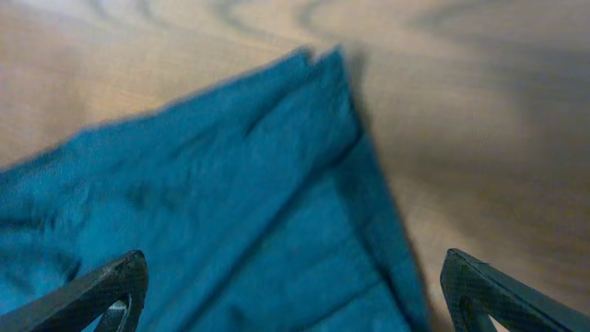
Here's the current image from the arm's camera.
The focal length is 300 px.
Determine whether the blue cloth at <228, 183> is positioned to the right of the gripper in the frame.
No.
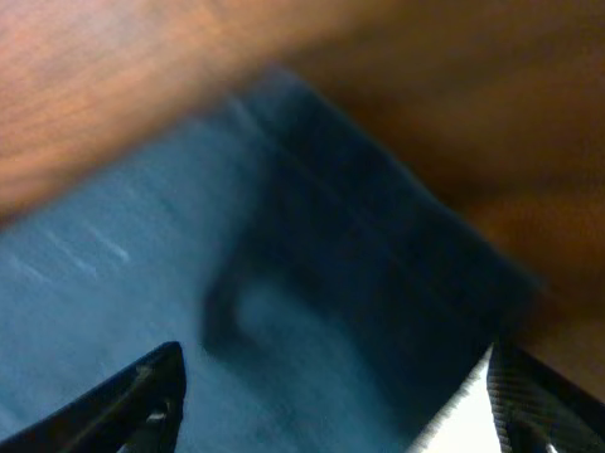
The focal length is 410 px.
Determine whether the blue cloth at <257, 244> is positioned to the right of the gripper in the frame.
No.
